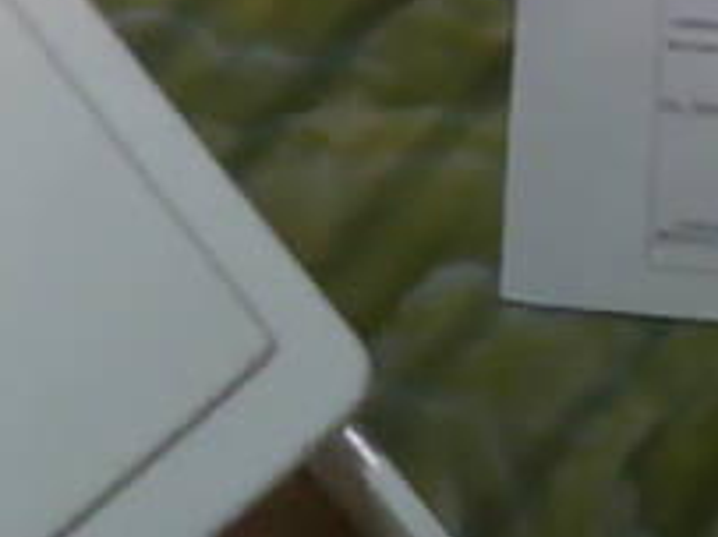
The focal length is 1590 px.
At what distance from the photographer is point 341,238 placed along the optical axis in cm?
44.9

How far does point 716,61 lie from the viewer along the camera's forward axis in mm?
475

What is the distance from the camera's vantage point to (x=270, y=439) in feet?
0.758

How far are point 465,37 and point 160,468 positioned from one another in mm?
266

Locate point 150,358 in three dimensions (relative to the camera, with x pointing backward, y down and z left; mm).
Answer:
(-231, 13, 30)

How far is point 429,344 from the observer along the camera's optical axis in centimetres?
44.4

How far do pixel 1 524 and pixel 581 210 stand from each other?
266mm

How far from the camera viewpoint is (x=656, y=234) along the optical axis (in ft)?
1.504

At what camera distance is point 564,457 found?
44.0cm

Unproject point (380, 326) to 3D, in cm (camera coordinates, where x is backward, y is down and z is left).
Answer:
(-44.4, 1.6, -0.6)

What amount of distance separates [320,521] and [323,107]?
0.676 ft

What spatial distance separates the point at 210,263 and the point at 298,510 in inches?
2.26

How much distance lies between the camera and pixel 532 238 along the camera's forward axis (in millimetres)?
454

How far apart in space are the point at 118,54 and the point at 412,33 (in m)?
0.233

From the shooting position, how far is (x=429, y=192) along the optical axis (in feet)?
1.495

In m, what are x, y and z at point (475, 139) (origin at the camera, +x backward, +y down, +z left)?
(-0.461, -0.036, -0.033)

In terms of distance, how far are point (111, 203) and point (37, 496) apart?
4.5 cm

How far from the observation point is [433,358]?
1.454 feet
